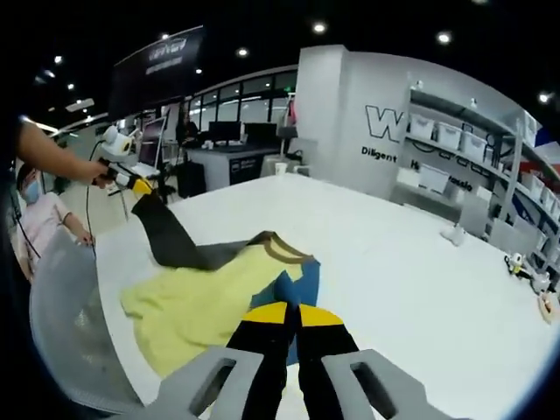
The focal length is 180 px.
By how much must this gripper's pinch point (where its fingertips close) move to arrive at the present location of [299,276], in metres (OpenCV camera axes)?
(0.010, 0.068, 0.261)

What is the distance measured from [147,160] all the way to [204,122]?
5.273 metres

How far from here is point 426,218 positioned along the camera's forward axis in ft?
2.594

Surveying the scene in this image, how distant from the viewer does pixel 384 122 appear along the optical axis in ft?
6.738

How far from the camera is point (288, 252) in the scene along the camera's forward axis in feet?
1.510

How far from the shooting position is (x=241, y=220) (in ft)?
1.939

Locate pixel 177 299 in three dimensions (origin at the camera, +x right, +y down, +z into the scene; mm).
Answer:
(-217, 156, 284)

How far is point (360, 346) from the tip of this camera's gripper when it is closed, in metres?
0.223

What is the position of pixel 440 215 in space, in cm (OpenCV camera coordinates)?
(201.5, -4.4, 188.0)

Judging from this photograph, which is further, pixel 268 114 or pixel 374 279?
pixel 268 114

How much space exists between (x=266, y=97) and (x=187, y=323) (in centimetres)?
423.2

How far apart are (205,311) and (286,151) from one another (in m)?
2.683

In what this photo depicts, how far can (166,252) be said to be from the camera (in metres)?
0.354

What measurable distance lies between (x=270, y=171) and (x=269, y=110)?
2014 millimetres

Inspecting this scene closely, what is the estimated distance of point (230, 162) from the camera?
217.6 cm

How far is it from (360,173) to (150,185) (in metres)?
2.614

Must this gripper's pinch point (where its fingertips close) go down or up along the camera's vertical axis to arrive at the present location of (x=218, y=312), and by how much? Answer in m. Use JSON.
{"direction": "down", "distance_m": 0.111}

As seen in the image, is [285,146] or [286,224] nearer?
[286,224]

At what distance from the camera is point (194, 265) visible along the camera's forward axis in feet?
1.213

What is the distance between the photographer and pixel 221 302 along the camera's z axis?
0.996ft

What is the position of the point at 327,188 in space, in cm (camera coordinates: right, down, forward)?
(21.1, -17.0, 101.3)

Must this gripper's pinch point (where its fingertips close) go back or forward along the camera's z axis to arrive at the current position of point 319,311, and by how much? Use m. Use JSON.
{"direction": "back", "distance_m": 0.032}

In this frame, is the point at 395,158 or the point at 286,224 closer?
the point at 286,224

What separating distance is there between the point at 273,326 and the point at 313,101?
280.6cm

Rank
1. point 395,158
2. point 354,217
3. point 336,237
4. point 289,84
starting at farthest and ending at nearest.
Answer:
point 289,84
point 395,158
point 354,217
point 336,237

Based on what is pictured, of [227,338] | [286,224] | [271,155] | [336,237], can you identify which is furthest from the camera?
[271,155]

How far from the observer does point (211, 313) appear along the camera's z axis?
27.6 centimetres
